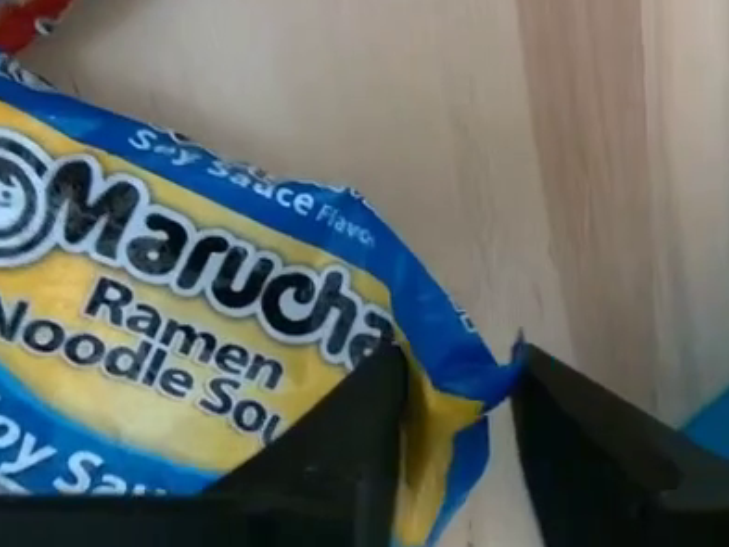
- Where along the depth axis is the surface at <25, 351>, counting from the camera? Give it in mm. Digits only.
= 113
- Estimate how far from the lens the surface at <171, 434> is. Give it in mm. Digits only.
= 116
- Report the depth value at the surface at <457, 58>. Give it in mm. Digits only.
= 130
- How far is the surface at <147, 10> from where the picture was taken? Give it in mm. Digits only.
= 126
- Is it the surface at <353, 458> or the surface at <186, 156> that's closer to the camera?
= surface at <353, 458>
